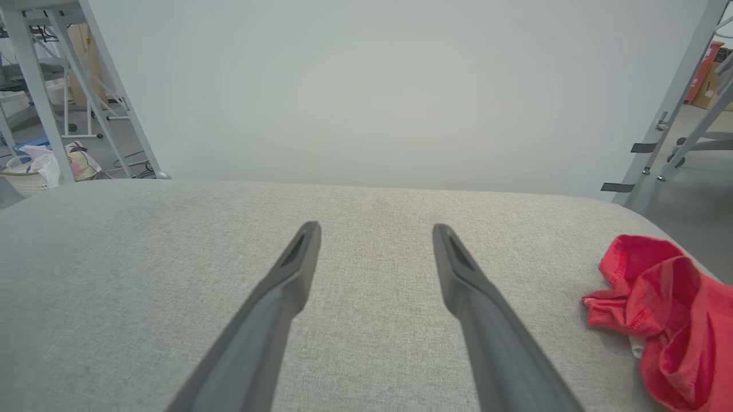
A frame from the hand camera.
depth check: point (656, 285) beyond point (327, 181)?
no

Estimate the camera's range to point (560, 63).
0.499 metres

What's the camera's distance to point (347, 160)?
0.683 metres

